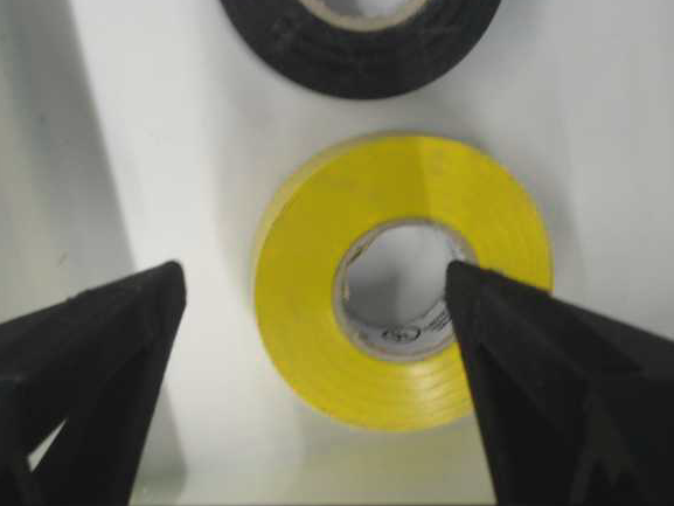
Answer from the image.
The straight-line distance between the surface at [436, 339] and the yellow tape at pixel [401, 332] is 0.4 inches.
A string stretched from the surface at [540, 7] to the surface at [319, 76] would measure 2.5 inches.
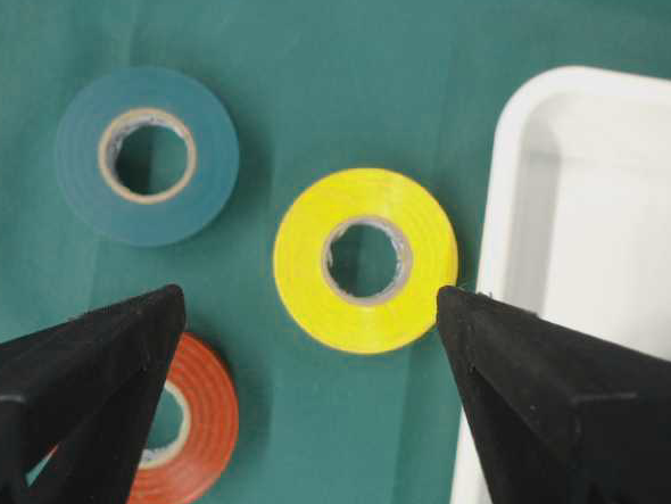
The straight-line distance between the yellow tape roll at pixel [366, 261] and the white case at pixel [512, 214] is 2.5 inches.
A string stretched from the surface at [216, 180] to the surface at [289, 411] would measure 3.9 inches.
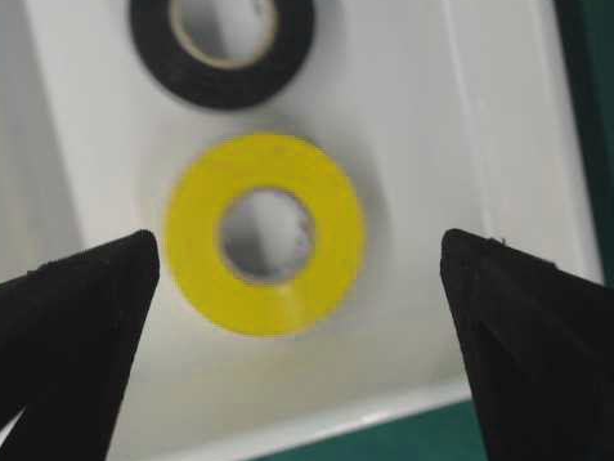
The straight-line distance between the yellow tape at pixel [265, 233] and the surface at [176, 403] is 2.8 inches.
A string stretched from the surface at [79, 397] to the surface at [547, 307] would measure 2.8 inches.
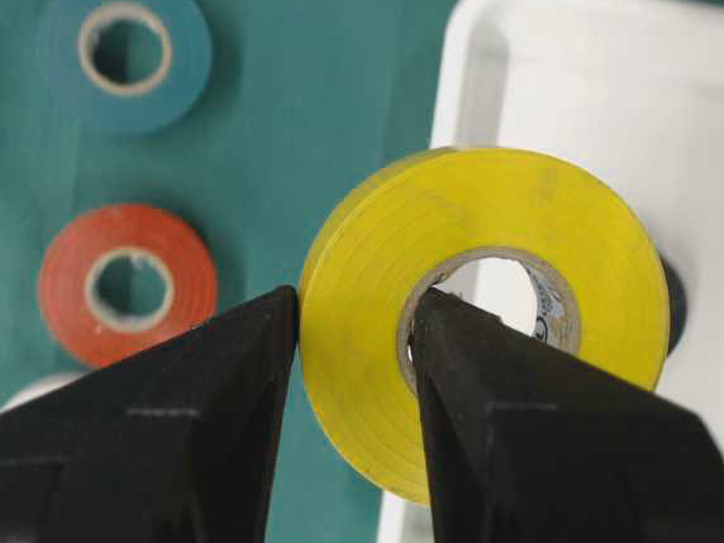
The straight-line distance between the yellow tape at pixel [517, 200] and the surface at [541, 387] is 2.1 inches.
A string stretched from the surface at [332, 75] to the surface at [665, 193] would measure 6.8 inches.
